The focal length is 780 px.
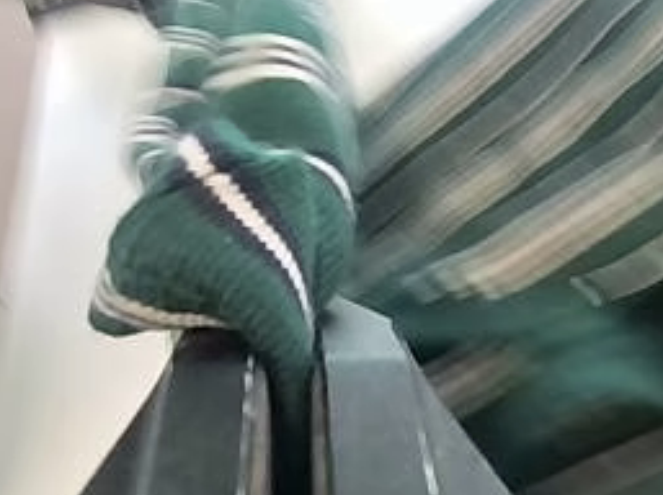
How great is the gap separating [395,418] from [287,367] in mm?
12

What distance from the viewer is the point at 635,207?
206mm

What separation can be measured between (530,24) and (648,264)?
13.9 cm

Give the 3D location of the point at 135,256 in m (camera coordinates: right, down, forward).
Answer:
(-0.020, 0.001, 0.080)

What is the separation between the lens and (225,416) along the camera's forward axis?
6.4cm

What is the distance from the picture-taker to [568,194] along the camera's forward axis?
0.720 ft

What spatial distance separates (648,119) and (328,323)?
0.182 m

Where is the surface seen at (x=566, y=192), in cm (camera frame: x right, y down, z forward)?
(6.4, -1.5, 22.1)

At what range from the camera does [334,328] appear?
0.250ft

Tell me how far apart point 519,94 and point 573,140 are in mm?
38

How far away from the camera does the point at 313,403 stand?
68 millimetres

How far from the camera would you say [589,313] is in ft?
0.589

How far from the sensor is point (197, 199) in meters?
0.080

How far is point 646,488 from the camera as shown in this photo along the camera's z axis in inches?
5.84

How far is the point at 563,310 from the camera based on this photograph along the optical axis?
182mm

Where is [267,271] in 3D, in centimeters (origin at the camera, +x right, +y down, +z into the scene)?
(-0.6, 0.2, 7.5)
